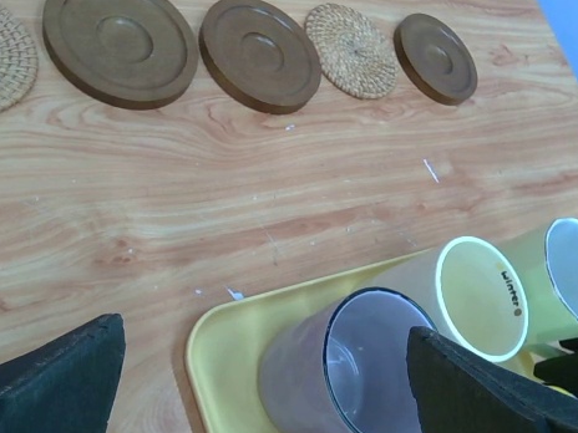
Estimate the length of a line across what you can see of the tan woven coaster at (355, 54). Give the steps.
True size ~ 10.5 cm
Edges: (311, 12), (390, 90)
Size in pixels = sqrt((390 - 311)**2 + (90 - 12)**2) = 111 px
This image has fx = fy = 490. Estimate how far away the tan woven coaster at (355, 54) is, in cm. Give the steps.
Depth = focal length * true size / size in pixels = 490 * 10.5 / 111 = 46.4 cm
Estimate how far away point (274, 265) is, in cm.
35.6
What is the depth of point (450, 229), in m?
0.456
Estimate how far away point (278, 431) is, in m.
0.313
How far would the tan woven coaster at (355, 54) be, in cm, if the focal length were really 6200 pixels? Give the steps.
Depth = focal length * true size / size in pixels = 6200 * 10.5 / 111 = 586.5 cm
